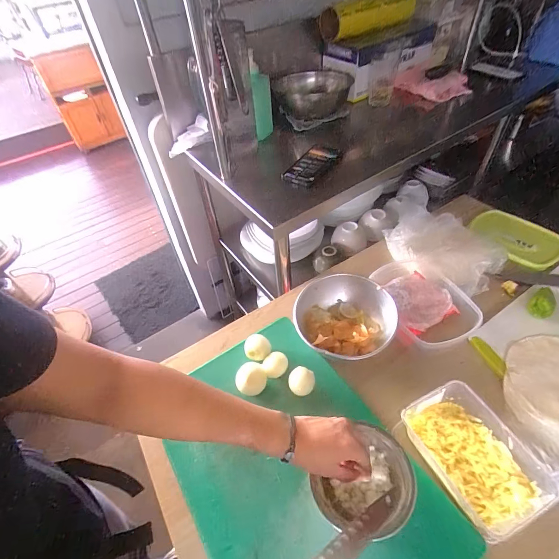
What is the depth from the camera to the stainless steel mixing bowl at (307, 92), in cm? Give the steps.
Opposite edges: (271, 90), (354, 81)
True size parallel to the image plane ≈ 25.4 cm
Size in the image = √((354 - 271)² + (90 - 81)²) = 83 px
Focal length ≈ 320 px
Distance from the camera = focal length · true size / size in the image = 320 · 25.4 / 83 = 97.9 cm
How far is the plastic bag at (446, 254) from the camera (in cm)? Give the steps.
Opposite edges: (384, 231), (484, 291)
True size parallel to the image plane ≈ 26.7 cm
Size in the image = √((484 - 384)² + (291 - 231)²) = 117 px
Distance from the camera = focal length · true size / size in the image = 320 · 26.7 / 117 = 73.0 cm
